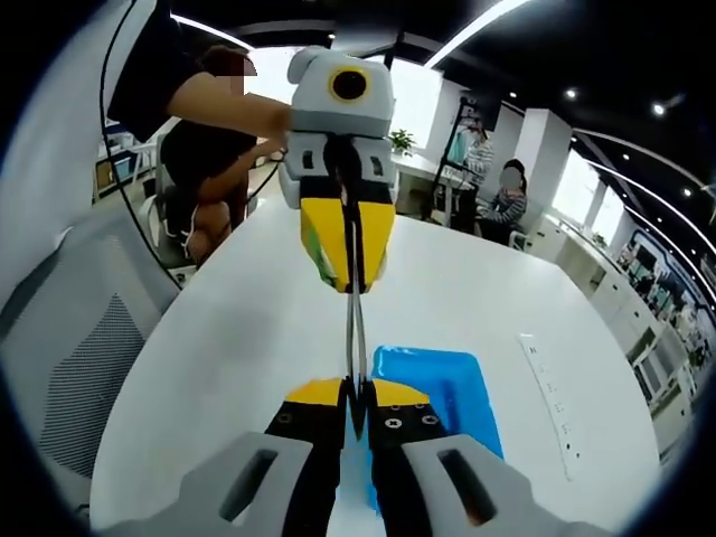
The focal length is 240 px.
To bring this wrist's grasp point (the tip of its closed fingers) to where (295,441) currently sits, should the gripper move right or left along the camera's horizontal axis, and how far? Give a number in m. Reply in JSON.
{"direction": "left", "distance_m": 0.023}

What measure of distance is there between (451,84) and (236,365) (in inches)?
186.23

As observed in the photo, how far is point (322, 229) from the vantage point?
0.108 meters

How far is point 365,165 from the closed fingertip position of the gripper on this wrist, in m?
0.134

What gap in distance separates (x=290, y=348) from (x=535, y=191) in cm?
424.4

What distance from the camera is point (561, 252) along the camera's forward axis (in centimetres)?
203.5

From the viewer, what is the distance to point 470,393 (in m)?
0.217

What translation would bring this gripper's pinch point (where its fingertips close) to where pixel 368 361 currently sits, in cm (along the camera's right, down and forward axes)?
(0.7, 4.4, 14.3)

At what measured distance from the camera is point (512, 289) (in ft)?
1.614

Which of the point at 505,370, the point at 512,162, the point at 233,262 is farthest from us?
the point at 512,162

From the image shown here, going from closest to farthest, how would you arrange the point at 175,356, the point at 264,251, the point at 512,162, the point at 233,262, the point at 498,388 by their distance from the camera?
1. the point at 175,356
2. the point at 498,388
3. the point at 233,262
4. the point at 264,251
5. the point at 512,162

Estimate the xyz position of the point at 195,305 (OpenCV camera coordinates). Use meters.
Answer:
(-0.225, 0.045, 0.265)

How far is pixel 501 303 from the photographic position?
16.96 inches

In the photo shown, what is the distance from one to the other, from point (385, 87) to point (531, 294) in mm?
595

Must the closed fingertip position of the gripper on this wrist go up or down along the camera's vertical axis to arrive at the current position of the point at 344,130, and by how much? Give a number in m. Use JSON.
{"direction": "up", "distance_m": 0.169}

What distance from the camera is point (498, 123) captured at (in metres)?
3.086

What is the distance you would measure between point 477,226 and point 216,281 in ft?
6.739

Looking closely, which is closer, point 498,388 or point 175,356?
point 175,356

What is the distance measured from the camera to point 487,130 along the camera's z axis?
4.188 ft

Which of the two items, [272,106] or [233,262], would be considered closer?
[272,106]

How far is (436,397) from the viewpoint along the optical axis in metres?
0.239

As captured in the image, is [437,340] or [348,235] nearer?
[348,235]

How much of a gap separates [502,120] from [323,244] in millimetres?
4803

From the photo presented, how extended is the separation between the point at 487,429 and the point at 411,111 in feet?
14.354

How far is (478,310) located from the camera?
395 millimetres

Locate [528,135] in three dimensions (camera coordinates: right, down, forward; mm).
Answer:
(2860, -2319, 2716)

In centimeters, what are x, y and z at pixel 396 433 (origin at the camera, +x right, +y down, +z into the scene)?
(1.2, 5.3, 6.4)
